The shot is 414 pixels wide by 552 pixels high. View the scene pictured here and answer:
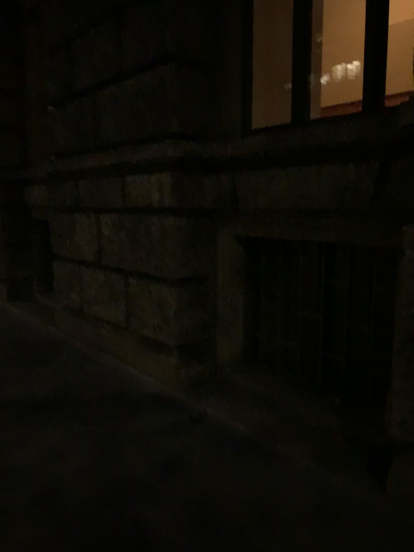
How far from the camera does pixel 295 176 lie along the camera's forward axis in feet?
9.11

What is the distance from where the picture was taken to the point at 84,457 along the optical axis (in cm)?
258

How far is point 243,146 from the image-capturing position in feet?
9.76

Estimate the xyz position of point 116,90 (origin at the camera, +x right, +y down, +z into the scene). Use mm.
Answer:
(-711, -1422, 3654)

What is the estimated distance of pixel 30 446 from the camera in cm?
271

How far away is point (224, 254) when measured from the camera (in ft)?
11.5

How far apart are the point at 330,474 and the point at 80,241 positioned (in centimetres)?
313

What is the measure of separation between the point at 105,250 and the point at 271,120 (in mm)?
1851

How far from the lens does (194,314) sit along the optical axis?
11.4 feet

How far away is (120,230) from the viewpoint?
383 centimetres

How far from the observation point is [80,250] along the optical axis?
4.50 metres

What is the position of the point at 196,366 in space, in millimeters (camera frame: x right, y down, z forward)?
(-75, 734, 3500)

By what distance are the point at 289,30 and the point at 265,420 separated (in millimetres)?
3299

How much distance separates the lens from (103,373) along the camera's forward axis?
3.83 m

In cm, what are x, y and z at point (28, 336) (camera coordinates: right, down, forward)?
(-187, 70, 484)
